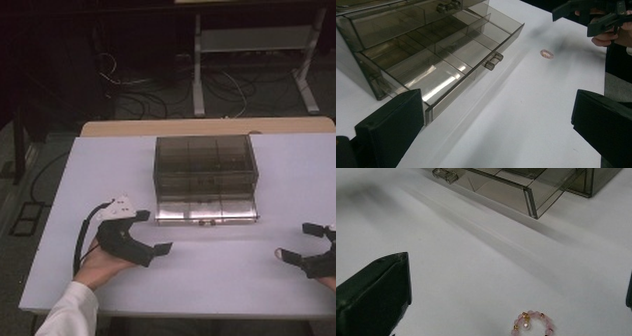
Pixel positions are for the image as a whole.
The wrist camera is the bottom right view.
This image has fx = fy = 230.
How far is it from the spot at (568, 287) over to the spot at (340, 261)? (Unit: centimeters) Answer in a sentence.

As the crow flies, the spot at (568, 287) to the spot at (340, 261) is 24.2 cm.

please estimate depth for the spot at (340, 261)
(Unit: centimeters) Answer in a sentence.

In this image, the depth of the spot at (340, 261) is roughly 25.9 cm.

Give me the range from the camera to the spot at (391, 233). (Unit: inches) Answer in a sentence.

The spot at (391, 233) is at a depth of 10.6 in.

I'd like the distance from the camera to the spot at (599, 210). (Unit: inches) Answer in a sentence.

The z-distance from the camera to the spot at (599, 210) is 8.0 in.

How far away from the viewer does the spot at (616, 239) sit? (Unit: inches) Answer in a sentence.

The depth of the spot at (616, 239) is 6.9 in.

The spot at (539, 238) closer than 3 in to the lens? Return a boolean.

False

